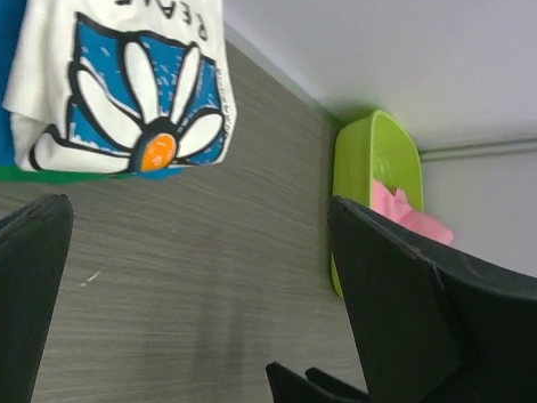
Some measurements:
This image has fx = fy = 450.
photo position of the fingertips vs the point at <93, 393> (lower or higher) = Higher
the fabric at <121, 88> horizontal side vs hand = Left
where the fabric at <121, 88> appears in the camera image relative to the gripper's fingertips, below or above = Above
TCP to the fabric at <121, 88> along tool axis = 6.5 inches
